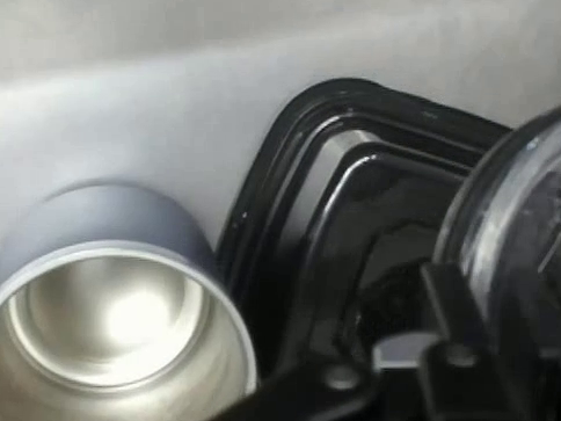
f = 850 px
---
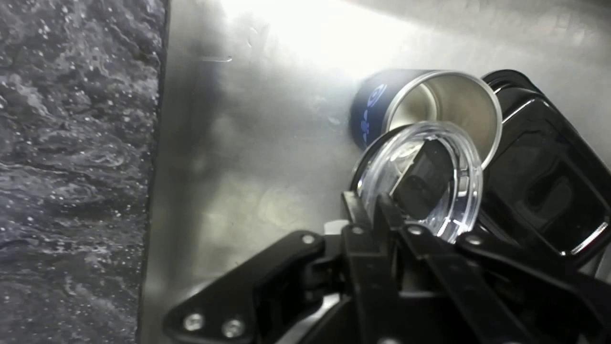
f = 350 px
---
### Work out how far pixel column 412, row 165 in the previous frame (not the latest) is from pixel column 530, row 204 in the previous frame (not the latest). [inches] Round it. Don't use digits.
six inches

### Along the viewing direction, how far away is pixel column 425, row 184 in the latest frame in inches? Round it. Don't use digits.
eight inches

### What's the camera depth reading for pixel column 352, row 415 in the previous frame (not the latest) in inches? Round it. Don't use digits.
four inches

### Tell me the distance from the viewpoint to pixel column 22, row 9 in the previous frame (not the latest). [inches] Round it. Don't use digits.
thirteen inches

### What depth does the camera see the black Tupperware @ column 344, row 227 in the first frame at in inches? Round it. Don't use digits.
twelve inches

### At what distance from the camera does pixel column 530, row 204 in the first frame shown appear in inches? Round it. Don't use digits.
seven inches

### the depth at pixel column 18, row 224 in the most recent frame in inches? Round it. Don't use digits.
seven inches

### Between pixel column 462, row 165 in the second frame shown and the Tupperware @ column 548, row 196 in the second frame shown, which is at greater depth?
the Tupperware @ column 548, row 196 in the second frame shown

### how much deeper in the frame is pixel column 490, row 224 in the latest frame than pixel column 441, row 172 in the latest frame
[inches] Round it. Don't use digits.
five inches

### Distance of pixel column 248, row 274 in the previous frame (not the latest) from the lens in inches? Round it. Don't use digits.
thirteen inches

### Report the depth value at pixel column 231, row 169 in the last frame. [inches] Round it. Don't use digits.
thirteen inches

